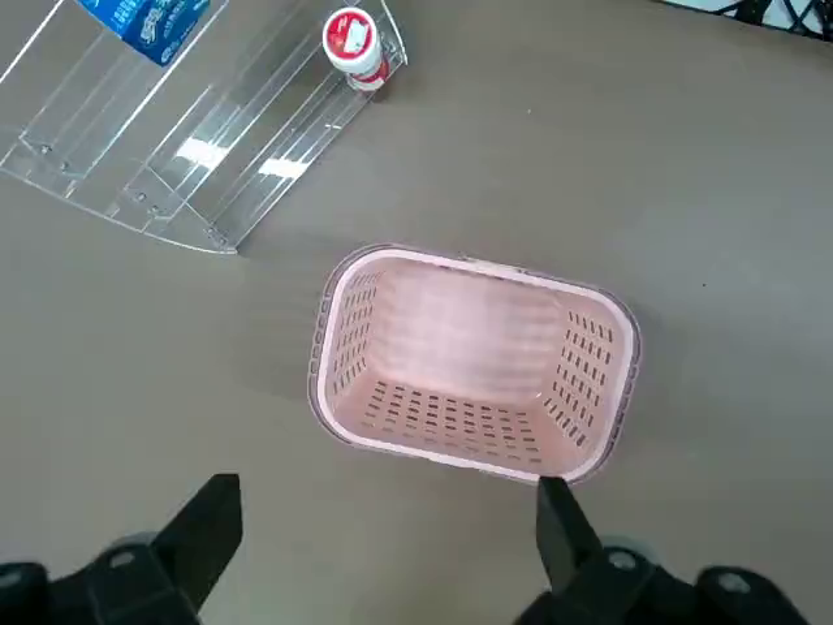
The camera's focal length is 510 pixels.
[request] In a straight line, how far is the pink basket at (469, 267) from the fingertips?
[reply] 328 mm
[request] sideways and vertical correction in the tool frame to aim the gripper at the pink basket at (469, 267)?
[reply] right 49 mm, up 59 mm
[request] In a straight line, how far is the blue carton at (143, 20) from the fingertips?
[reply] 396 mm
